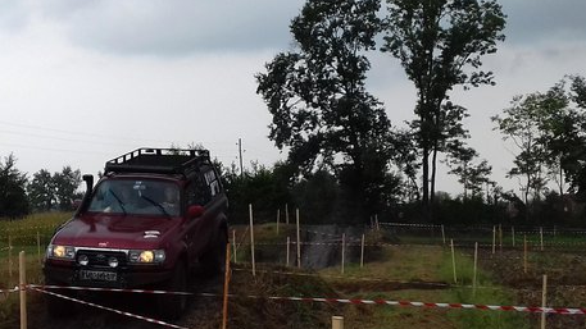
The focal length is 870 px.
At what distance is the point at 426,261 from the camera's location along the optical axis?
90.8 ft

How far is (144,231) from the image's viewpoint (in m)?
11.4

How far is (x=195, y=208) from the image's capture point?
1224 cm

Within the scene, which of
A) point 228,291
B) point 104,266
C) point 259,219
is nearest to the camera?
point 104,266

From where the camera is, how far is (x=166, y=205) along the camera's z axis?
12457 millimetres

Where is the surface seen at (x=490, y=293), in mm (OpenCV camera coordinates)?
(3980, 2628, 18135)

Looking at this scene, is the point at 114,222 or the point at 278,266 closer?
the point at 114,222

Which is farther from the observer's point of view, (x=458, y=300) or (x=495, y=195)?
(x=495, y=195)

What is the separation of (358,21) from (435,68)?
560 centimetres

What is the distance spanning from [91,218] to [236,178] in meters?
39.2

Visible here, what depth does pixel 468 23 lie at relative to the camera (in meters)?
55.1

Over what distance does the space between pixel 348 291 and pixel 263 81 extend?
35.4 metres

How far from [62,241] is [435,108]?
4542cm

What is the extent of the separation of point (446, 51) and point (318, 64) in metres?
8.12

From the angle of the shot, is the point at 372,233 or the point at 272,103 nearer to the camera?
the point at 372,233

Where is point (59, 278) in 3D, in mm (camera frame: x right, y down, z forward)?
(-2979, 1459, 10959)

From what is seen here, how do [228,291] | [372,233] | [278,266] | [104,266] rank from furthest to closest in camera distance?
[372,233]
[278,266]
[228,291]
[104,266]

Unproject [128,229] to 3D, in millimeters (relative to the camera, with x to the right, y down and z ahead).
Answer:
(-2169, 865, 11415)

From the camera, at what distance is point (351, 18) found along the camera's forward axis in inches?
2162

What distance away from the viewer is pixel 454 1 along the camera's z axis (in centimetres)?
5564

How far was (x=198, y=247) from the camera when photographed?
12906 mm

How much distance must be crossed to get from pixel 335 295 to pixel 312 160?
36.9m

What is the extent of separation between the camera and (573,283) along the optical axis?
21.1m
